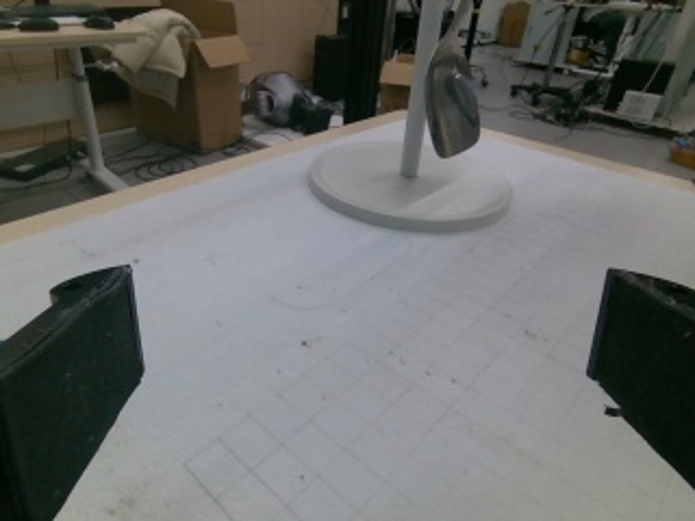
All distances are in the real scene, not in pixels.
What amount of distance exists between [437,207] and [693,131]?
381.0 cm

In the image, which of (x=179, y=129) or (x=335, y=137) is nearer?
(x=335, y=137)

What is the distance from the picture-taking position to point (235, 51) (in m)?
2.116

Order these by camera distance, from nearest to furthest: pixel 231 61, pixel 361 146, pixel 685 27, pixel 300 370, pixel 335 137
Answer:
pixel 300 370
pixel 361 146
pixel 335 137
pixel 231 61
pixel 685 27

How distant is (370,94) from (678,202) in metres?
1.167

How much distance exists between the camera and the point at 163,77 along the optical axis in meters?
2.000

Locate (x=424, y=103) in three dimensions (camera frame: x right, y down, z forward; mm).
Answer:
(73, -151, 456)

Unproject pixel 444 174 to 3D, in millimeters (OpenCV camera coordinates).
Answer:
(101, -91, 508)

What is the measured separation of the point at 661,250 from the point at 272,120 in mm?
2398

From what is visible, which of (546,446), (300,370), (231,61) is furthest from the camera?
(231,61)

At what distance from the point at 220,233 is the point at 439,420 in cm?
23.7

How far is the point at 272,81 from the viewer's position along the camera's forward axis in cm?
253.7

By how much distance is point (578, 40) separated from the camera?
4.057 m

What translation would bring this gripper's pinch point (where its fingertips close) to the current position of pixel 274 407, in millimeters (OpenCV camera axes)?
(-41, 70, 132)

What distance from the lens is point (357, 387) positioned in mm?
262

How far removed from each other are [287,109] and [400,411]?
8.193 feet

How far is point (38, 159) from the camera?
1.983 meters

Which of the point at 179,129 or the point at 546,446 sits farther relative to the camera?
the point at 179,129

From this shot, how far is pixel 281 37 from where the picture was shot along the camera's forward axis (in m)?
2.982

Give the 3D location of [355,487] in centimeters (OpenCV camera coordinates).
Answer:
(0.3, 10.2, 21.2)

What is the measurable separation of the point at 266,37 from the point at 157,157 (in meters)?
1.182

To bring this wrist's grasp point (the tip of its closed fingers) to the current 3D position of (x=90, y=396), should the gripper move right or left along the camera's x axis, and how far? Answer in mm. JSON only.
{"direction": "left", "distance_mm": 42}

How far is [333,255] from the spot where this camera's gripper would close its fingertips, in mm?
265

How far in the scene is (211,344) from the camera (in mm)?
281

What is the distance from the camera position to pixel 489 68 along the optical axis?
4569 mm

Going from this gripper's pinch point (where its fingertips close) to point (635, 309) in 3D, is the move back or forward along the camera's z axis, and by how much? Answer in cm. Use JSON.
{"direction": "back", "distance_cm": 2.9}

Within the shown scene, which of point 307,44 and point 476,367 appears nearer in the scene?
point 476,367
